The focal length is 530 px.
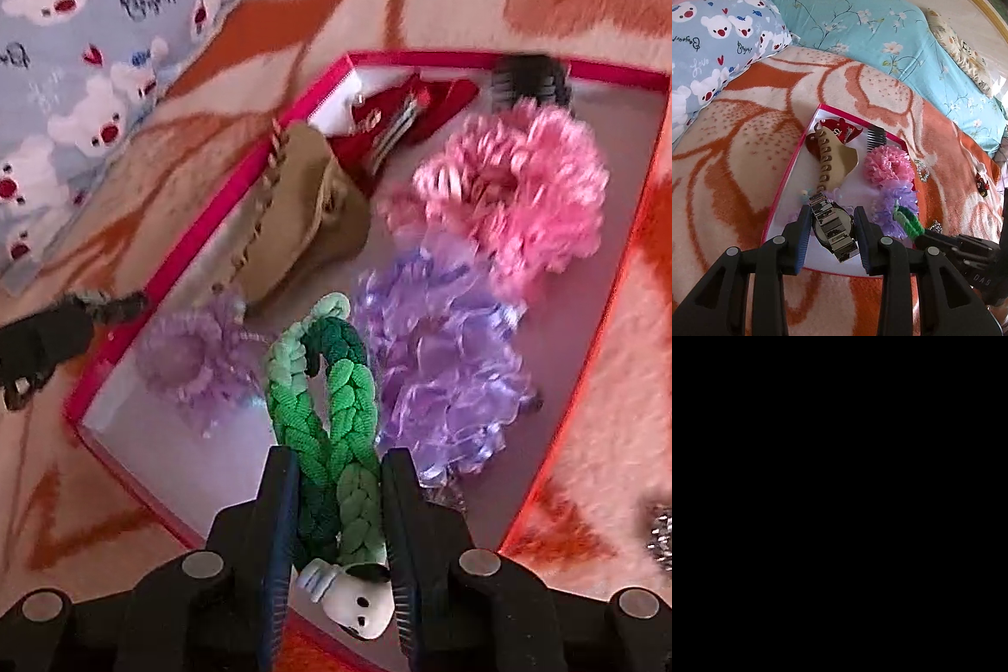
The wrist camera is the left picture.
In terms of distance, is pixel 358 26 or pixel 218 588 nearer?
pixel 218 588

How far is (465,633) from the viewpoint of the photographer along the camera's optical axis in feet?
0.230

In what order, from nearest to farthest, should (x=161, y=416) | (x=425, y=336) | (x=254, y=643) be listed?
1. (x=254, y=643)
2. (x=425, y=336)
3. (x=161, y=416)

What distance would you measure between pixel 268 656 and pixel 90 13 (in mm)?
484

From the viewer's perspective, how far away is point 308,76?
373 millimetres

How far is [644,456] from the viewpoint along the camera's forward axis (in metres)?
0.164

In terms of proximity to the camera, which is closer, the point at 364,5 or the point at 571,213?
the point at 571,213

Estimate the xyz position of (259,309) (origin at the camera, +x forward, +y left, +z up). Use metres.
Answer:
(0.247, 0.036, 0.012)

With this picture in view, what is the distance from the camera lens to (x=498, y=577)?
0.249 ft

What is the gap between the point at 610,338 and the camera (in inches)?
7.42

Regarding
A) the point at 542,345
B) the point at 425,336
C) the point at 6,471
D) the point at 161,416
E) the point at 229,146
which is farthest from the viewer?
the point at 229,146

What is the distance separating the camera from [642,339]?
183 millimetres

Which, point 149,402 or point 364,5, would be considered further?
point 364,5

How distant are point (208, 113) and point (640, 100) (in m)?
0.326

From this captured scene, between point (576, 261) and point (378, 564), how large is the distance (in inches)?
6.02

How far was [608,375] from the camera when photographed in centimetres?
18.2

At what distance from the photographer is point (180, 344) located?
0.231 metres

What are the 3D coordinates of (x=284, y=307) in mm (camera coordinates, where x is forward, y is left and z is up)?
(255, 25, 14)

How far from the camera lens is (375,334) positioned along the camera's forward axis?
0.173 metres

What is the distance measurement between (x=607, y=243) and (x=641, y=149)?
0.063 m

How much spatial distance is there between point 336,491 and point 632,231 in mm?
141

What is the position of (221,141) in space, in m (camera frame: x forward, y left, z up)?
(0.371, 0.085, 0.144)

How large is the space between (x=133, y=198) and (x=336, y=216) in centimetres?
22.3
